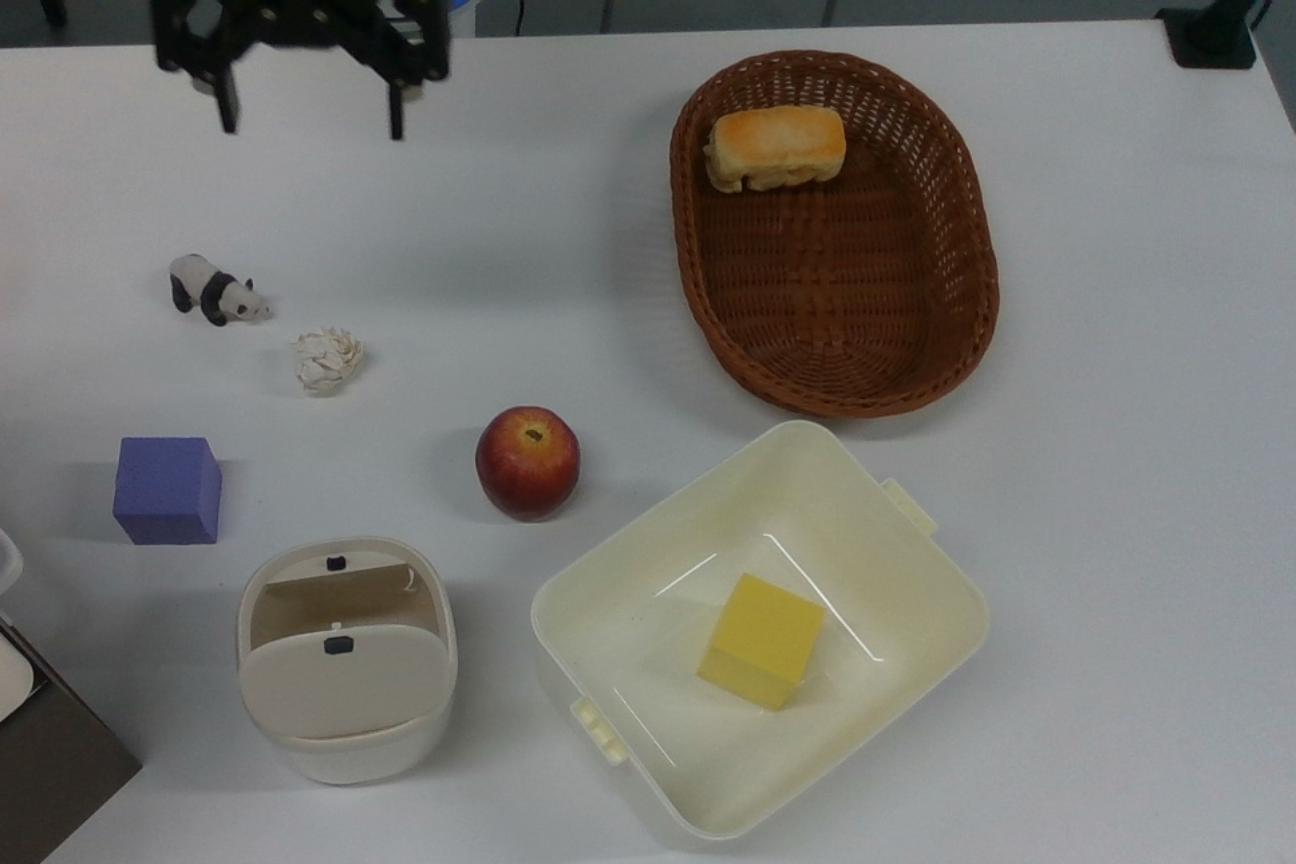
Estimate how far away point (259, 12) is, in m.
0.575
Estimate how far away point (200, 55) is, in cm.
61.6
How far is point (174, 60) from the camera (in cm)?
61.2
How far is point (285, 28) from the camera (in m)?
0.593
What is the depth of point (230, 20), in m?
0.607
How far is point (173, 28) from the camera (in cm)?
59.5
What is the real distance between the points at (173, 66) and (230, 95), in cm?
3.7
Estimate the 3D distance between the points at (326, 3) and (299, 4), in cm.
1.4
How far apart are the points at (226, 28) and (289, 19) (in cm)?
3.8
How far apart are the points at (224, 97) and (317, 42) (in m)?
0.066
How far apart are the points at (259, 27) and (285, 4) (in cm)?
1.7
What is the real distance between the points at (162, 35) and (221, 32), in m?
0.029
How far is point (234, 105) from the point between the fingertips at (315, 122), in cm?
4.4
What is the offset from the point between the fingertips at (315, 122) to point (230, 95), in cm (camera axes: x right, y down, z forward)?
-4.2, -0.8, -2.0
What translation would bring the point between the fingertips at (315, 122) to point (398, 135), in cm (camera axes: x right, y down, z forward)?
4.7, 1.0, -0.9
